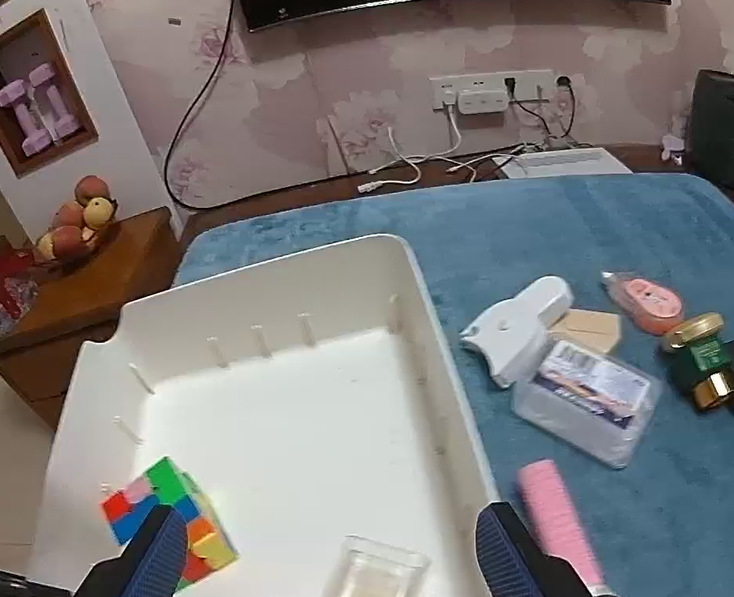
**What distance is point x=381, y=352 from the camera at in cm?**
Looking through the camera, point x=381, y=352 is about 37.6 centimetres away.

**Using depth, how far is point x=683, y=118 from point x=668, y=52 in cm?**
Measured in 3D, the distance from point x=683, y=118 to point x=668, y=52 is 22.7 centimetres.

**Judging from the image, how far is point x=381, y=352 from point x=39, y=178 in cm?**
Taking depth into account, point x=381, y=352 and point x=39, y=178 are 119.1 centimetres apart.

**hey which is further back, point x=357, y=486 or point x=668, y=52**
Comparing point x=357, y=486 with point x=668, y=52, the object at greater depth is point x=668, y=52.

